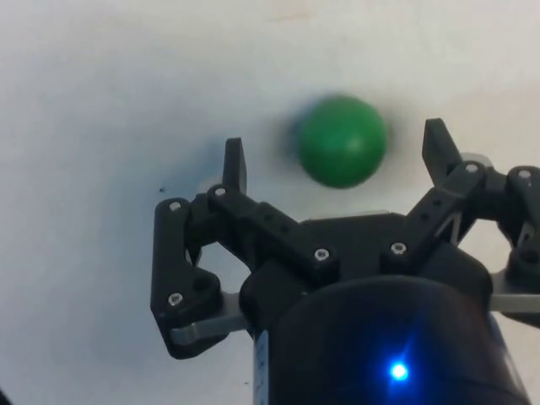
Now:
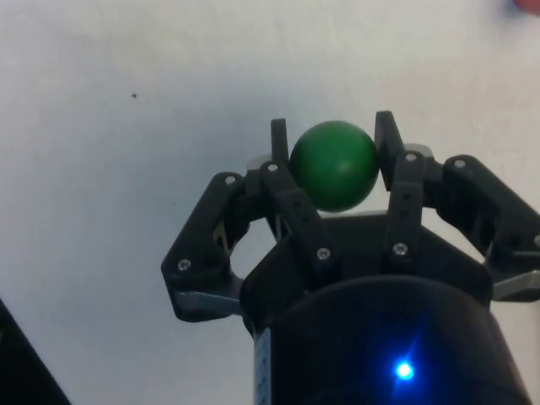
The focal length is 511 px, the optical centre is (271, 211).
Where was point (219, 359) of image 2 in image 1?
out of view
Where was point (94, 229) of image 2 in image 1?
[109, 323]
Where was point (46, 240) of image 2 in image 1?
[54, 335]
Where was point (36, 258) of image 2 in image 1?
[42, 352]
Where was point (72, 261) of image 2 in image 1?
[83, 354]
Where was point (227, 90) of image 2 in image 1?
[270, 185]
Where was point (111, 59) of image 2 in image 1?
[136, 153]
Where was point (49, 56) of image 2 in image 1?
[61, 151]
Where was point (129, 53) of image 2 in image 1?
[158, 147]
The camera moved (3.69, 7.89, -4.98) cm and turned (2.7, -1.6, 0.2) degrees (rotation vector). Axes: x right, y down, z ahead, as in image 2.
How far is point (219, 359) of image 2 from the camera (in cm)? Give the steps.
In image 1: out of view, so can't triangulate
Depth by eye ≈ 48.3 cm
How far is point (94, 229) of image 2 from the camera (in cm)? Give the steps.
In image 1: (109, 323)
Lens distortion: small
Without the rotation = (109, 323) rotated by (-2.7, 1.6, -0.2) degrees = (123, 348)
Shift in y = 348 - 229 = 119 px
Pixels from centre = 348 - 211 = 137 px
Depth = (focal length × move down - pixels from centre × move ahead) / shift = (511 × 7.89 - 137 × (-4.98)) / 119 = (4031.79 - (-682.26)) / 119 = 4714.05 / 119 = 39.6 cm
